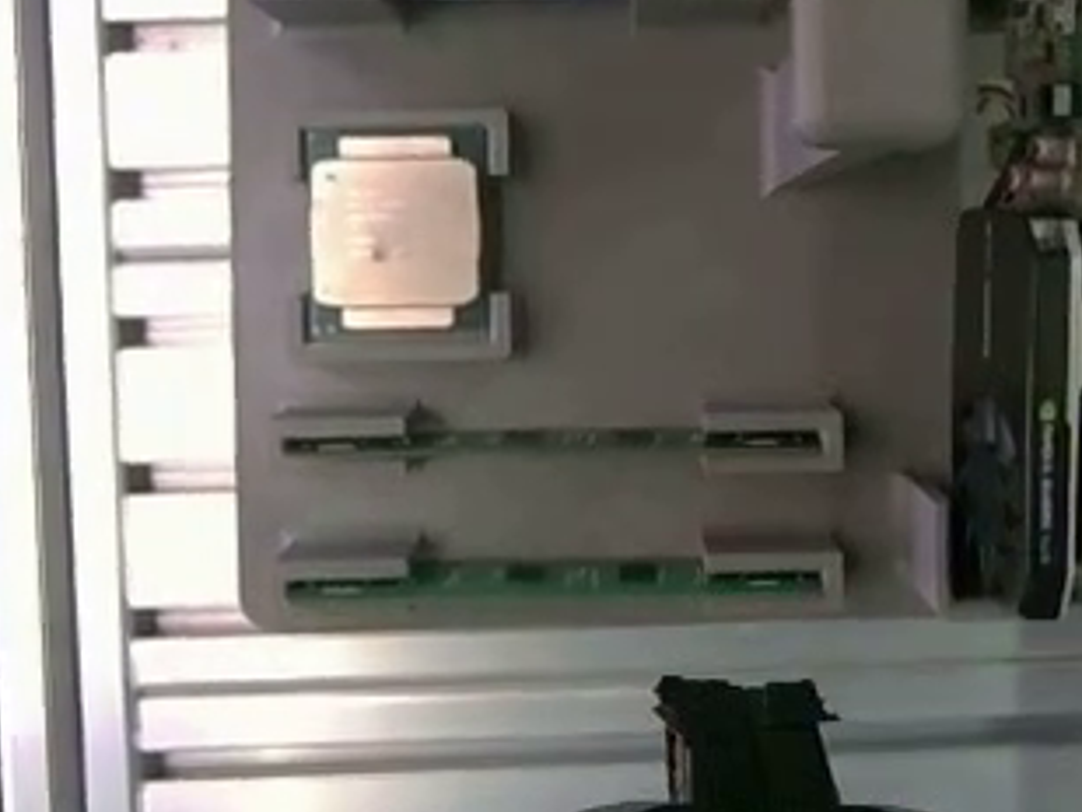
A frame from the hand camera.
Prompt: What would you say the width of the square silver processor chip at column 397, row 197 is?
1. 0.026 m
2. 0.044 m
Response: 2.

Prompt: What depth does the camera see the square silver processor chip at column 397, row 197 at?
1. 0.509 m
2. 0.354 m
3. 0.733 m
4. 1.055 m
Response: 2.

